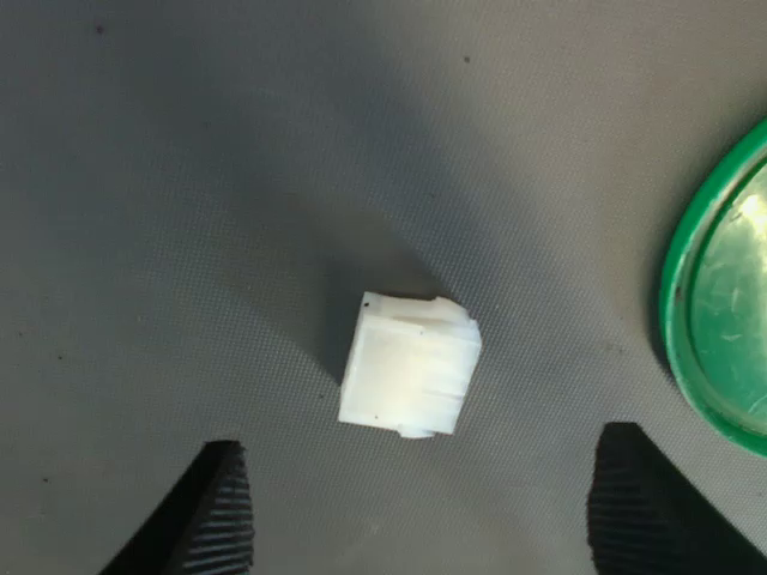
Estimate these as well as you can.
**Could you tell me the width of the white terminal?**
1.0 in

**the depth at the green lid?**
5.8 in

